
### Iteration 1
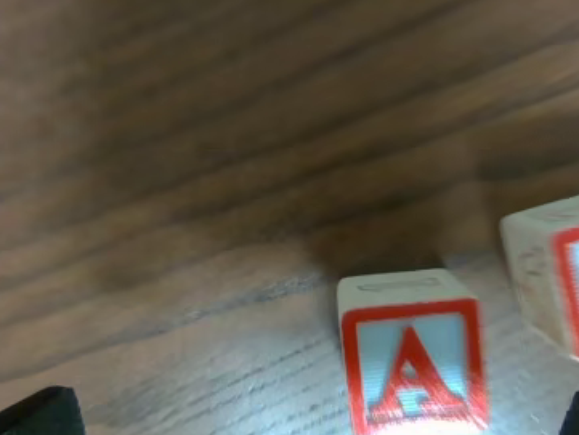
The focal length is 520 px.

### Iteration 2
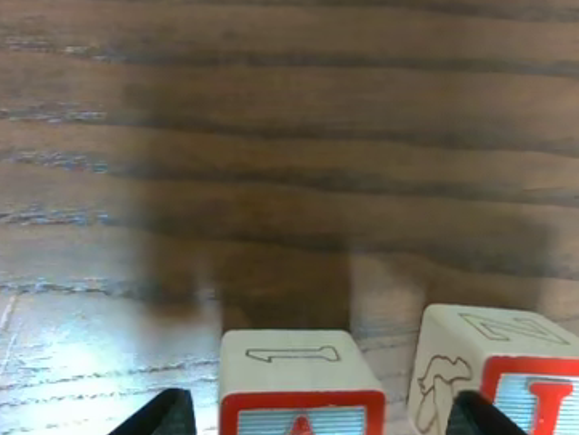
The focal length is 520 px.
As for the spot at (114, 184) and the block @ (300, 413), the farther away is the spot at (114, 184).
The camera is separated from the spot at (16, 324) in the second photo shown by 11.1 centimeters.
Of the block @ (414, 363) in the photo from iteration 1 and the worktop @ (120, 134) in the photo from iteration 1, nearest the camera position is the block.
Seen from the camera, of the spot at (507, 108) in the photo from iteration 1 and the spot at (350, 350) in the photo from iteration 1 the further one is the spot at (507, 108) in the photo from iteration 1.
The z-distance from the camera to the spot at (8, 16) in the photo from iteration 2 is 10.2 centimeters.
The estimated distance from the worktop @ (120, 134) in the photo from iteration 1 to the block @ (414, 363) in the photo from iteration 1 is 9.2 centimeters.
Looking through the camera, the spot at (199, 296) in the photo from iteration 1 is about 14.1 centimeters away.
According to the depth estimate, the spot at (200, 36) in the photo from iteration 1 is 13.4 centimeters from the camera.
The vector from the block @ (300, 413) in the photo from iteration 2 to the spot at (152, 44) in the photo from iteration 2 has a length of 7.6 centimeters.
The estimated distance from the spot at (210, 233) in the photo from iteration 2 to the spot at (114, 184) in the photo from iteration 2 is 2.2 centimeters.
